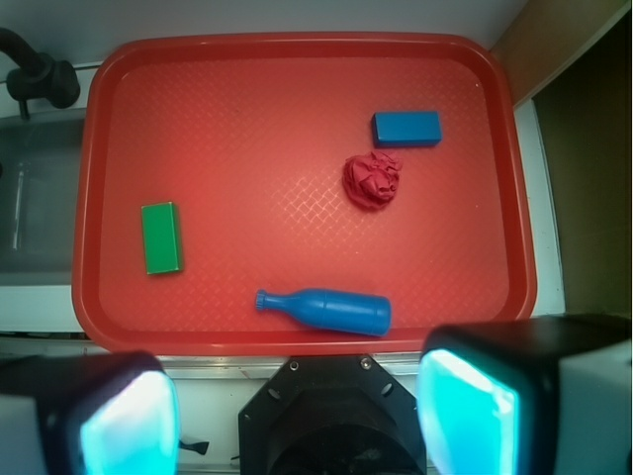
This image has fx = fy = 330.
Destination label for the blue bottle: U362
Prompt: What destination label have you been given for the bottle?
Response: The bottle's destination label is U362.

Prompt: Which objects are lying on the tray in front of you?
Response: Green block, blue block, blue bottle, crumpled red ball

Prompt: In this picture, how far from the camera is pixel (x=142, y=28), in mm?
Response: 313 millimeters

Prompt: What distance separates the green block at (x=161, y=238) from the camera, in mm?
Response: 302 millimeters

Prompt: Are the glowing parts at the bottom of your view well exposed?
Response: No, they're overexposed

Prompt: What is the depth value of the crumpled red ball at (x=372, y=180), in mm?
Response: 303 millimeters

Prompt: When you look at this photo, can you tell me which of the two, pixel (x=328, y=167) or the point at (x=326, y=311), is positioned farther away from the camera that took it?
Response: Pixel (x=328, y=167)

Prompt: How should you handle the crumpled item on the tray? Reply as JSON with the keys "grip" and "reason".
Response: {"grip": "gentle", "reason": "it looks soft and could be squashed"}

